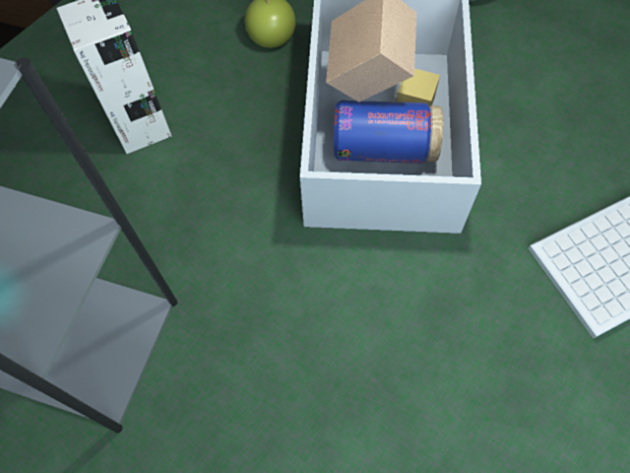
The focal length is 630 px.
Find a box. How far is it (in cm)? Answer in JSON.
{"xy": [372, 47], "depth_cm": 71.8}
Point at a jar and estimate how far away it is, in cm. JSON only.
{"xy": [387, 131], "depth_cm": 78.3}
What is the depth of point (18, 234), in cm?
57.2
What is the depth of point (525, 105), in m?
0.887
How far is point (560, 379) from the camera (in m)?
0.716
